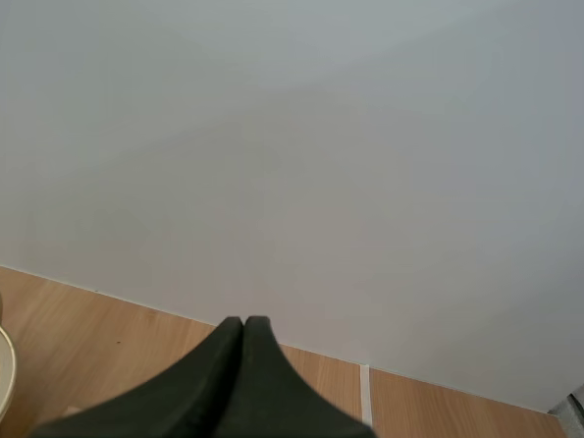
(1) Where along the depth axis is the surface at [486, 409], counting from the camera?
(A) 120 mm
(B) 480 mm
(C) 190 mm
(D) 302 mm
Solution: B
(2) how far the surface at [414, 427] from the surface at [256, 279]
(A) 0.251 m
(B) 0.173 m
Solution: A
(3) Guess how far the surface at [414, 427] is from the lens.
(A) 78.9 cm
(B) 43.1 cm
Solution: B
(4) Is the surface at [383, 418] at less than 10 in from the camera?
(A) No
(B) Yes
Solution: A
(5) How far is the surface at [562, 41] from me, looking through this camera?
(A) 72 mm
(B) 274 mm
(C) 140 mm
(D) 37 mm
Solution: B
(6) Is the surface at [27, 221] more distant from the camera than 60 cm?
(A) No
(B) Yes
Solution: A
